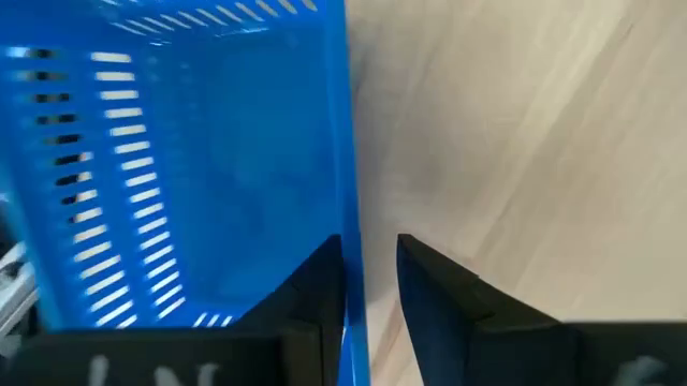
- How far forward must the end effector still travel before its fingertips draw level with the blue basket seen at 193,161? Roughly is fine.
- Close to 0.05 m.
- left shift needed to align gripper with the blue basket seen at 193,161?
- Yes.
